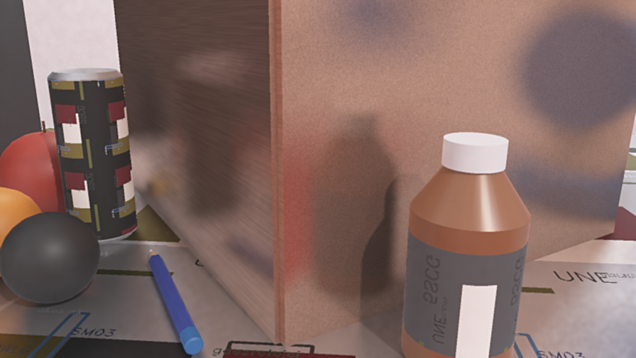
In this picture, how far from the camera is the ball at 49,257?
0.300 m
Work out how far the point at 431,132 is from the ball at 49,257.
0.233 m
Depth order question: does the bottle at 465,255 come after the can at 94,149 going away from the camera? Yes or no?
no
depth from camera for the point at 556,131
0.365 m
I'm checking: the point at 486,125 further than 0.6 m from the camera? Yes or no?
no
